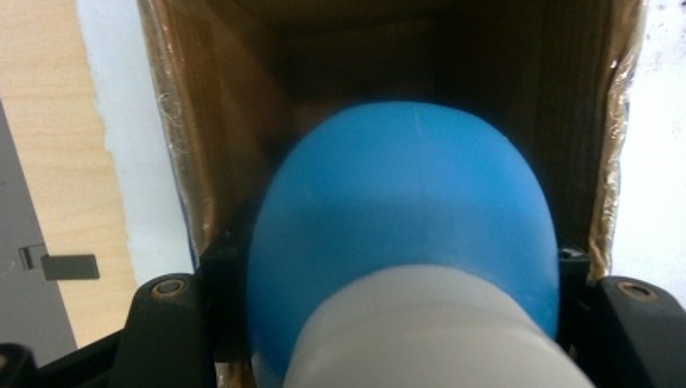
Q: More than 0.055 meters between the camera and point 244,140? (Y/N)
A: Y
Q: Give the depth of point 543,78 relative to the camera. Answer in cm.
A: 10.0 centimeters
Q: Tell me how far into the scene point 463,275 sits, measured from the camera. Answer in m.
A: 0.063 meters
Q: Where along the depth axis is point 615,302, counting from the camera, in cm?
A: 6.6 centimeters
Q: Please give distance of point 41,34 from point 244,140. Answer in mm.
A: 230 millimeters
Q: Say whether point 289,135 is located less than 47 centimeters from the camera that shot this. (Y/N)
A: Y
